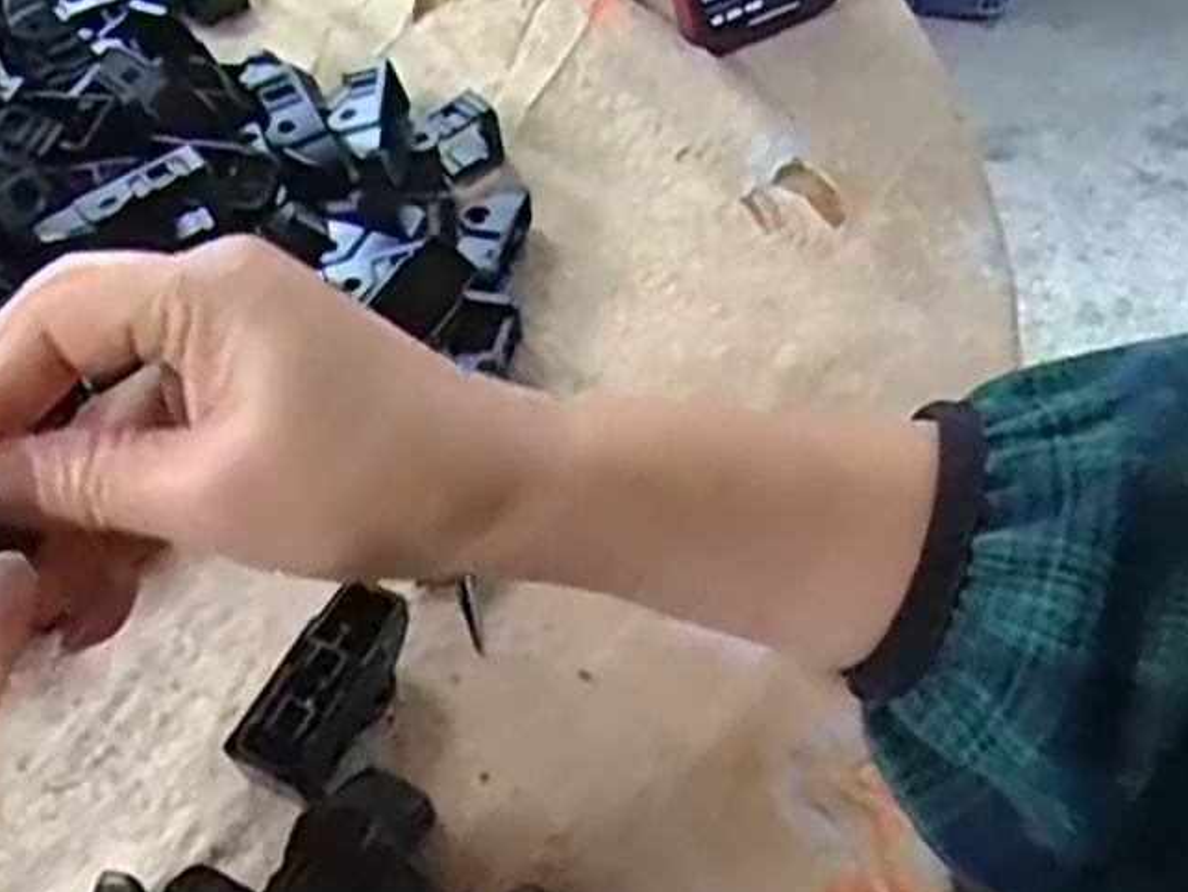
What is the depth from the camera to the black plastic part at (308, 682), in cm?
30.9
